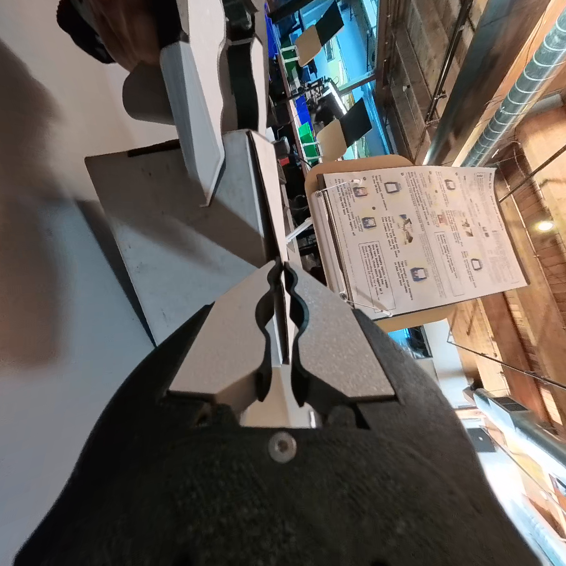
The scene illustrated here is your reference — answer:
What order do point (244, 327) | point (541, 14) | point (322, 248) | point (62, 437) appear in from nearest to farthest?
point (244, 327)
point (62, 437)
point (322, 248)
point (541, 14)

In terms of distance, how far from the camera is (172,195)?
14.0cm

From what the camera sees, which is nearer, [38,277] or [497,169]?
[38,277]

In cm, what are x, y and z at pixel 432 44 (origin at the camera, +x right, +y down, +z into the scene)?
(273.1, -434.5, 433.5)

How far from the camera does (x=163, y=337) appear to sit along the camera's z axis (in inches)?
7.30

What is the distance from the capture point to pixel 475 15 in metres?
3.221

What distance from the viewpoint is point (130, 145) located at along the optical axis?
0.740 ft

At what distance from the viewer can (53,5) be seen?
18.6 centimetres

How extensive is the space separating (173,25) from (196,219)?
0.266 feet

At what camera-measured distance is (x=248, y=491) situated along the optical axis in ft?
0.143

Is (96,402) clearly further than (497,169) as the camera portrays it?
No

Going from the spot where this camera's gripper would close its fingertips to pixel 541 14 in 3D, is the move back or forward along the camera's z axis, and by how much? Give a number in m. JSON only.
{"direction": "forward", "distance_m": 1.848}

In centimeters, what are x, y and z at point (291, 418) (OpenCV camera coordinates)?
(1.6, 24.3, 42.7)

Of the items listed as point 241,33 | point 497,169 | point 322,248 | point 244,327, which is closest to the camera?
point 244,327

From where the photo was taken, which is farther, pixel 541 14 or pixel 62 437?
pixel 541 14

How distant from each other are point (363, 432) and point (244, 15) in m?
0.211

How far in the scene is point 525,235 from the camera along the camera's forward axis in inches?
141.90

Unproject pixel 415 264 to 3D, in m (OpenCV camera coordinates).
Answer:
(0.245, -0.035, 0.439)

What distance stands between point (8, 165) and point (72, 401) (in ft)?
0.458

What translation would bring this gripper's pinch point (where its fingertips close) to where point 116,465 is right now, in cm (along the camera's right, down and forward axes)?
(-3.5, 5.3, -10.2)

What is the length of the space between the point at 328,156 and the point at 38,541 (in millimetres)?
2378

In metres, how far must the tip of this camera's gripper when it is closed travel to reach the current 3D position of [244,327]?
0.076

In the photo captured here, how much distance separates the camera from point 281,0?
3195mm

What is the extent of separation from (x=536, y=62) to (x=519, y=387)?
197.29 inches

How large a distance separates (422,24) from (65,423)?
7.111m

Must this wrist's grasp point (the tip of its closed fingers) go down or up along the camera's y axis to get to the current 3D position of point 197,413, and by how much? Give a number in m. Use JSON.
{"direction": "down", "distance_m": 0.047}

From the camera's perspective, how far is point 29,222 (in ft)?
0.453
